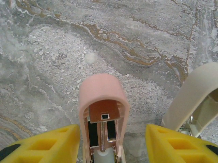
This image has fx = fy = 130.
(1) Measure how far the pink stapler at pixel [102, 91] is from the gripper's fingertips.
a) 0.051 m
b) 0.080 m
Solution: a)
